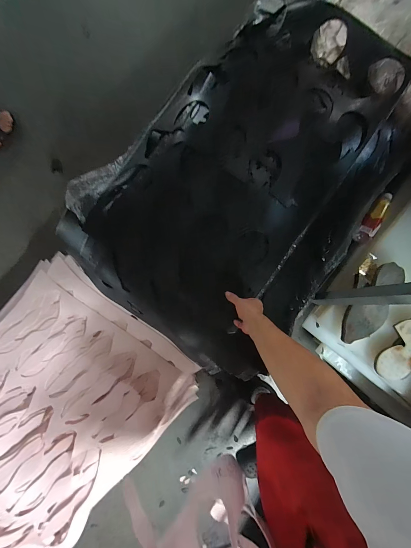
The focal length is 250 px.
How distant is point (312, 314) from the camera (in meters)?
0.805

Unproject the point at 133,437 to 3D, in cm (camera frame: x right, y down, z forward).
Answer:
(-22.9, 52.1, 77.8)

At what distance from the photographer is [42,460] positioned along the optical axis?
72.6 centimetres

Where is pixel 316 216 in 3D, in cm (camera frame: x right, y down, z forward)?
(30.3, -15.1, 69.2)

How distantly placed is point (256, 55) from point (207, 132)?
27.3 centimetres

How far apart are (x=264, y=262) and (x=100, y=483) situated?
84.0 centimetres

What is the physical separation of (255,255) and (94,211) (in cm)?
41.3

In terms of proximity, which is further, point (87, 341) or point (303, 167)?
point (87, 341)

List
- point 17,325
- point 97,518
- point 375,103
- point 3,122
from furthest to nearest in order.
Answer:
point 3,122 → point 97,518 → point 17,325 → point 375,103

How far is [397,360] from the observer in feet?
2.344

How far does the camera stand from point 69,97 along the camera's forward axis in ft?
3.544

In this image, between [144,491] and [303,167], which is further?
[144,491]

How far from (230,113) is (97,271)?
54.5 centimetres

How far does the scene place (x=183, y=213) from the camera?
62.7cm

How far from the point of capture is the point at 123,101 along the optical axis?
1.141 meters

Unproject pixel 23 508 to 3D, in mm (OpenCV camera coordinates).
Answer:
(-508, 660, 680)

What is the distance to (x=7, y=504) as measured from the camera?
26.59 inches

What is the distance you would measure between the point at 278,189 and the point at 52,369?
854 mm

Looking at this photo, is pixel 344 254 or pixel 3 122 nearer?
pixel 344 254

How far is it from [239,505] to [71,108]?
1.440 m

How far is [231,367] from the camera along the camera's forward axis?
0.693m

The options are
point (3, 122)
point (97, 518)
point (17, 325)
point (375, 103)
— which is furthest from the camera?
point (3, 122)

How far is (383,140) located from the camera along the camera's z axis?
711 mm
